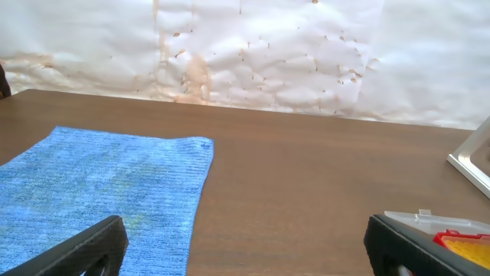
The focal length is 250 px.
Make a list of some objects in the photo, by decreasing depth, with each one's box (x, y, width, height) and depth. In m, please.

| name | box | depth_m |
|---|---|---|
| silver metal frame | [447, 117, 43, 82] | 0.461 |
| dark brown object | [0, 90, 490, 186] | 0.366 |
| blue cloth | [0, 127, 214, 148] | 0.347 |

